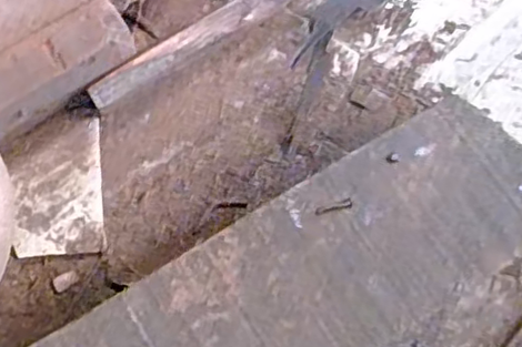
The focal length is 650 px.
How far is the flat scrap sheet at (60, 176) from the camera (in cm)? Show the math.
Opposite edges: (62, 112), (61, 255)
Real size ≈ 10.9 cm
Size in pixels = √((62 - 61)² + (255 - 112)²) = 143 px
Depth = focal length · real size / size in pixels = 650 · 10.9 / 143 = 49.5 cm
